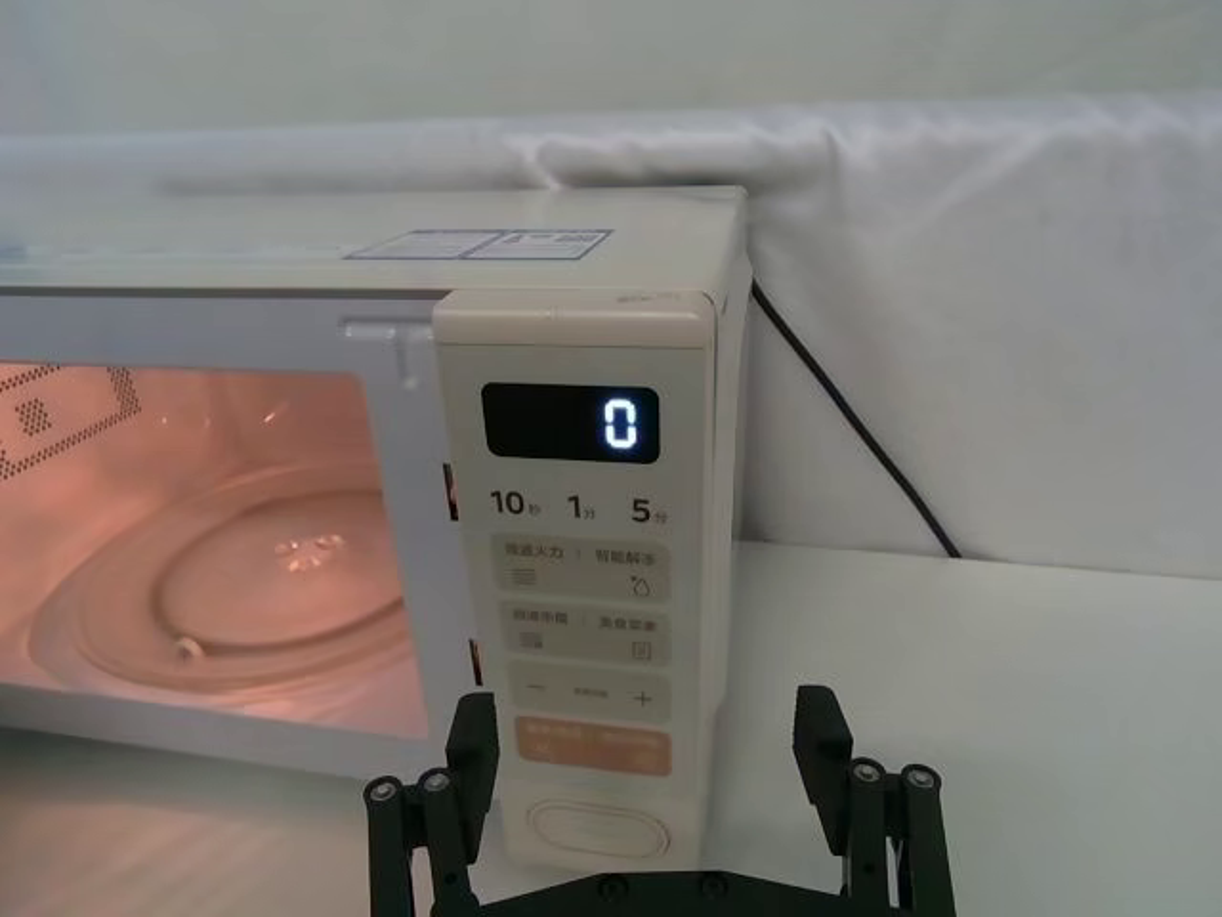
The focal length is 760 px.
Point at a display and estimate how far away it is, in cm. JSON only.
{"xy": [531, 421], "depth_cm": 22.3}
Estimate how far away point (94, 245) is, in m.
0.309
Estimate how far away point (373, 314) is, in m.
0.221
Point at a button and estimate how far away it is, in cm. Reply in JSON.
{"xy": [569, 826], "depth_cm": 30.1}
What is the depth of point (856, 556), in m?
0.541
